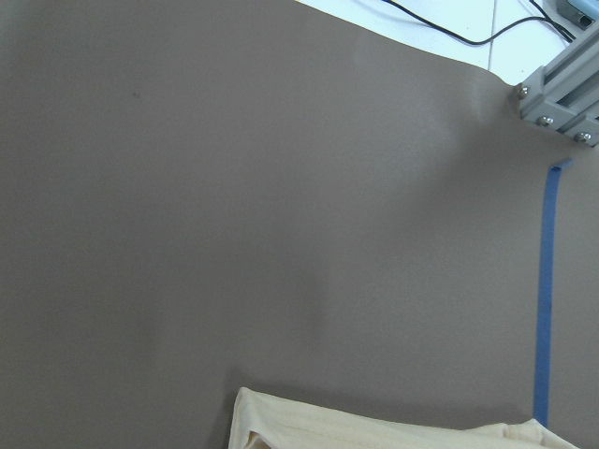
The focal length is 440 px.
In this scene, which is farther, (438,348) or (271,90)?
(271,90)

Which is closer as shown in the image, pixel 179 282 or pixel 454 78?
pixel 179 282

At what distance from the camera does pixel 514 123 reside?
31.5 centimetres

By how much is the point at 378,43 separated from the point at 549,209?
0.167 m

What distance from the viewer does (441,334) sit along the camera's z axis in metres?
0.249

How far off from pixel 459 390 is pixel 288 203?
0.464ft

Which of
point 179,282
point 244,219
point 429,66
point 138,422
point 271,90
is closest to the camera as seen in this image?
point 138,422

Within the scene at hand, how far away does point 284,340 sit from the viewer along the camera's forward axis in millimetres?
228

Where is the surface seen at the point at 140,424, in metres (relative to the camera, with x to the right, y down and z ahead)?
(-0.073, 0.090, 0.199)

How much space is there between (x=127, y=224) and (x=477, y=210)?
0.703ft

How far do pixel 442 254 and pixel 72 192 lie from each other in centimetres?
21.3

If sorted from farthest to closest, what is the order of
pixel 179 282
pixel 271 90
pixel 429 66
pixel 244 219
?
pixel 429 66 → pixel 271 90 → pixel 244 219 → pixel 179 282

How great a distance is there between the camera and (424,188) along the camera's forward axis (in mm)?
280

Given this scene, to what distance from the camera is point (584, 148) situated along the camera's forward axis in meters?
0.322

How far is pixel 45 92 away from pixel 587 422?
36.3 centimetres

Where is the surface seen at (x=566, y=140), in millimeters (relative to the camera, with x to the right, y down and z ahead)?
(197, -64, 320)

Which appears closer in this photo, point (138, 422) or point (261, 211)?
point (138, 422)

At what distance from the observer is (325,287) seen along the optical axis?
242 mm

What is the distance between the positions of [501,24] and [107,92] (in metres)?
0.469

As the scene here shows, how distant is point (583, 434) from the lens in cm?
24.9

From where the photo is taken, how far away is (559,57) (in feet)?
0.949

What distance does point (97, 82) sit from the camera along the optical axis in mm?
251

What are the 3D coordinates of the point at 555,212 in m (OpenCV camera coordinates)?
(0.176, -0.010, 0.300)
